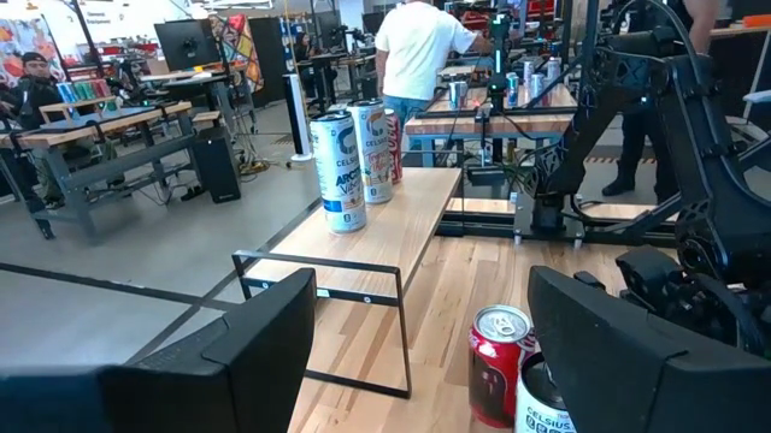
1. Taking max over x of the image's centre point and the slim white can at 542,413, which would be picked, the object or the centre?
the object
2. Which gripper side, right or left, should face away from the slim white can at 542,413 for a sideways push, as the camera sees it?
left
